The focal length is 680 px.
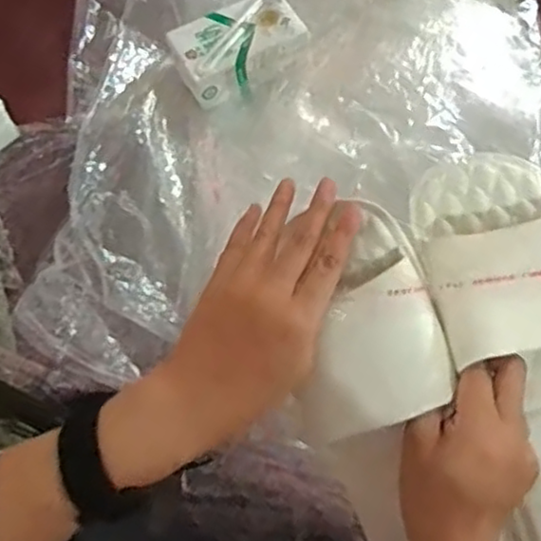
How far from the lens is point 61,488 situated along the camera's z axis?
1.329 ft

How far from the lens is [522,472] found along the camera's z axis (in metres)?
0.401

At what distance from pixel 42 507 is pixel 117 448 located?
0.160 ft

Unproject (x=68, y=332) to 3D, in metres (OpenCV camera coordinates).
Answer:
(-0.138, 0.039, 0.511)

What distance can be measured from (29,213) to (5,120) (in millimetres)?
77

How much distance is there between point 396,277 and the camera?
41.9 centimetres

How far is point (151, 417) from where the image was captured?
39.3 cm

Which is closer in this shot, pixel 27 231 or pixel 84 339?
pixel 84 339

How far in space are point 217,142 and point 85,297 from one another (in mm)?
151

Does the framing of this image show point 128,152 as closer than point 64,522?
No

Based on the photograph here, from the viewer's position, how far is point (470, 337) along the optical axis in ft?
1.348

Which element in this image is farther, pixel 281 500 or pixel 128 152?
pixel 128 152

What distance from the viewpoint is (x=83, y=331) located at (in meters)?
0.524

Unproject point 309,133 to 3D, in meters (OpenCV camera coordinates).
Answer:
(0.032, -0.112, 0.544)

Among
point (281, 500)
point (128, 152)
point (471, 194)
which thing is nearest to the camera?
point (471, 194)

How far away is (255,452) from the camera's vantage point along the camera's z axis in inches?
20.09

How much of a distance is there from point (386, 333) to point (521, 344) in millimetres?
79

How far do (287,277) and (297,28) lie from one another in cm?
25.6

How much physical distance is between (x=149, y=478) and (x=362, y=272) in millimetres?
166

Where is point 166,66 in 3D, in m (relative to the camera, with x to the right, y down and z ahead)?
(-0.092, -0.180, 0.592)

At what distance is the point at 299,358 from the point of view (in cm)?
40.1

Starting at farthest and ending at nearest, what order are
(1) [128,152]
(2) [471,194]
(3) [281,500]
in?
(1) [128,152]
(3) [281,500]
(2) [471,194]

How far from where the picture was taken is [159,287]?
544 millimetres
